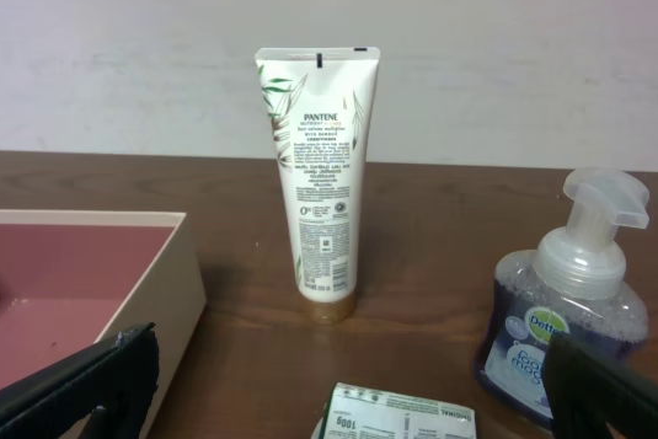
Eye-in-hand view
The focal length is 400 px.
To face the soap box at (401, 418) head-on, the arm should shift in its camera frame down.
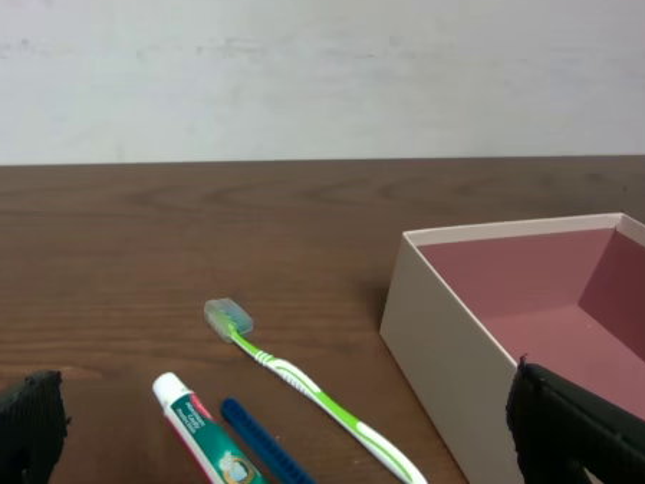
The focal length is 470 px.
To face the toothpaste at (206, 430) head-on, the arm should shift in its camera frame down.
